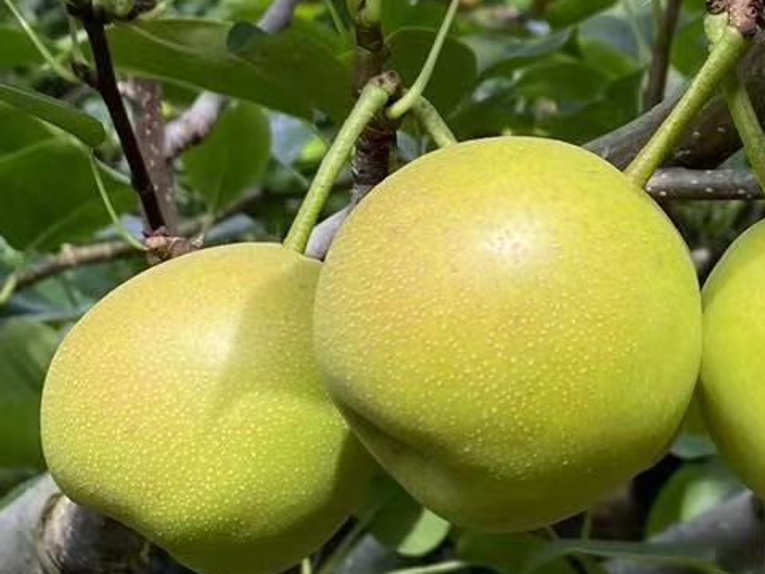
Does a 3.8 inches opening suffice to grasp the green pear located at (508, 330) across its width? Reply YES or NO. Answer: YES
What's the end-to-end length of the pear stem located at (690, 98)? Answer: 1.5 inches
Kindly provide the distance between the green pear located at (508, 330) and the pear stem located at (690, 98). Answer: 2.9 inches
